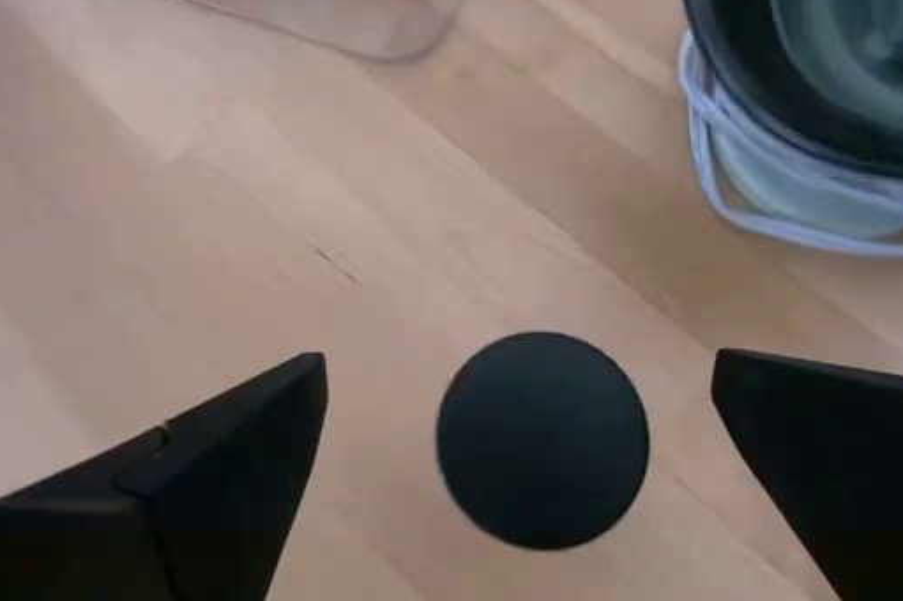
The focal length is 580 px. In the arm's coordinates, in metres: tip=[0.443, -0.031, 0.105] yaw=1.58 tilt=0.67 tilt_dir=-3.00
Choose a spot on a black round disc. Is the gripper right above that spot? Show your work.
Black round disc: at (543, 423)
Spot straight below the gripper: (531, 389)
Gap right in the picture ≈ 0.003 m
Gap up in the picture ≈ -0.007 m
Picture right, in the arm's axes = (cos(yaw), sin(yaw)) = (cos(1.58), sin(1.58)) = (-0.009, 1.000)
Picture up, in the arm's axes = (-sin(yaw), cos(yaw)) = (-1.000, -0.009)
Move = gap right * picture right + gap up * picture up = 0.003 * (-0.009, 1.000) + (-0.007) * (-1.000, -0.009) = (0.007, 0.003) m
Target = tip + move = (0.443, -0.031) + (0.007, 0.003) = (0.450, -0.028) m
Length of the move = sqrt(0.007^2 + 0.003^2) = 0.008 m
Lined up (within 0.02 m)? 0.008 < 0.02, so yes
